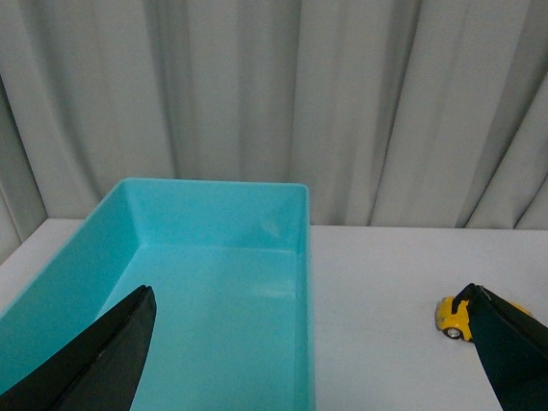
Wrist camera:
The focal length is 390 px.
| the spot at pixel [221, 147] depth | 51.0 cm |
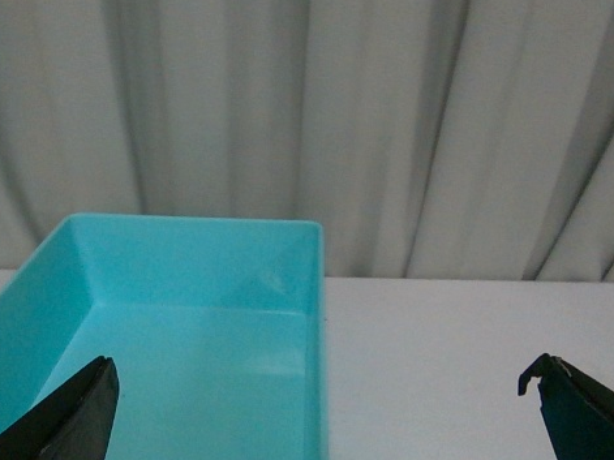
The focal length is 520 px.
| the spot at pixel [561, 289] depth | 59.2 cm |
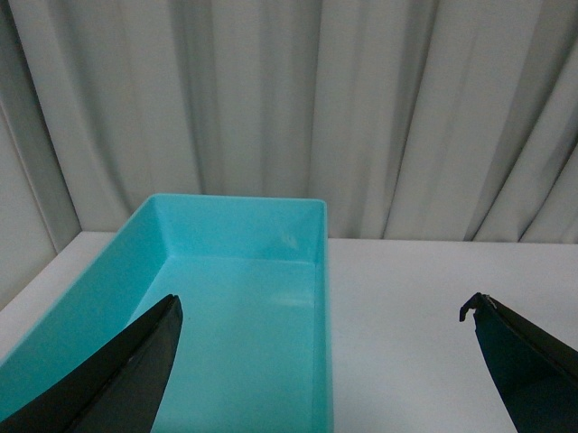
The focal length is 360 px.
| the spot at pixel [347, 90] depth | 45.1 cm |
